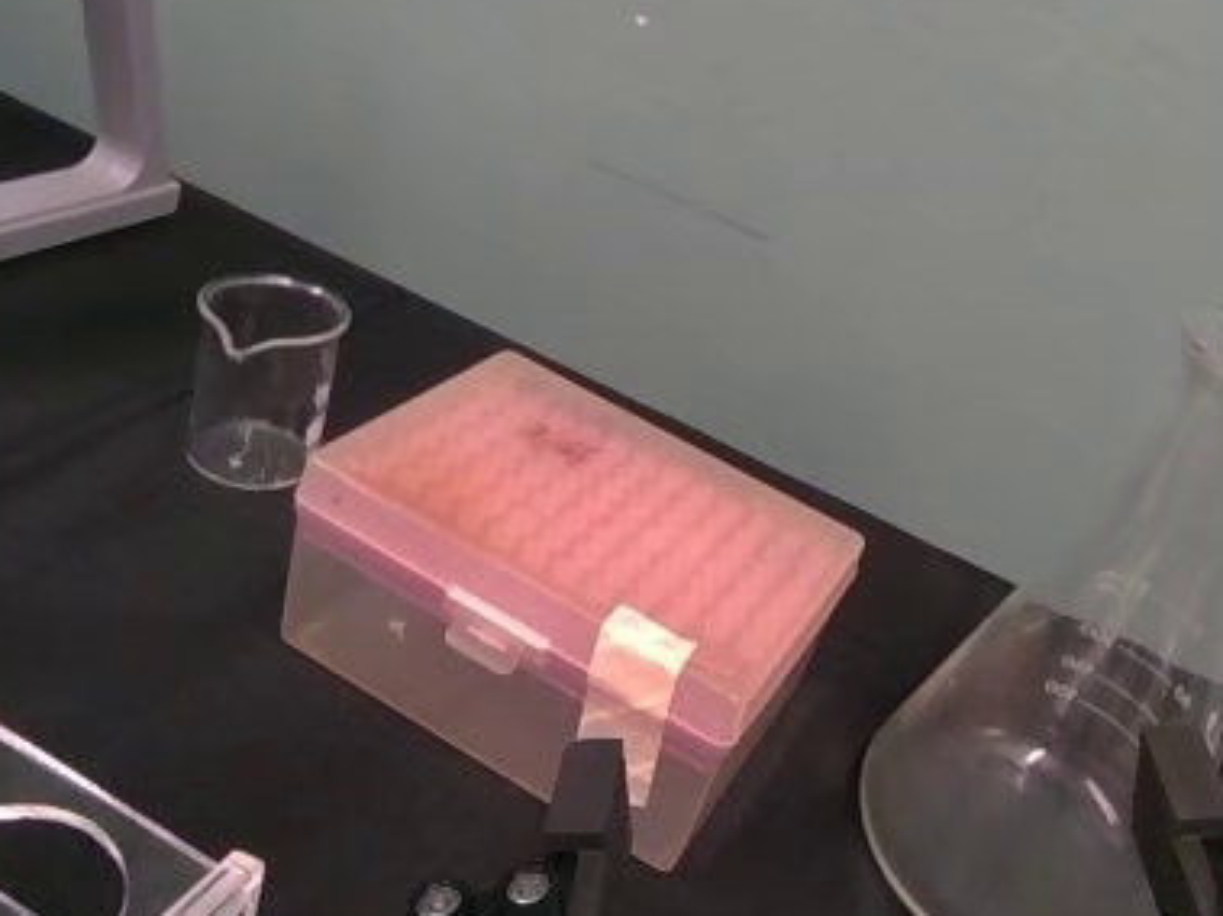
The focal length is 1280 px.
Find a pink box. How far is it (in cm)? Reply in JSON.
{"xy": [569, 575], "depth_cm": 28.6}
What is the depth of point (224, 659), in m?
0.30
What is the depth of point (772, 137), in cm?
68.6
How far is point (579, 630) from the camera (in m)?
0.27
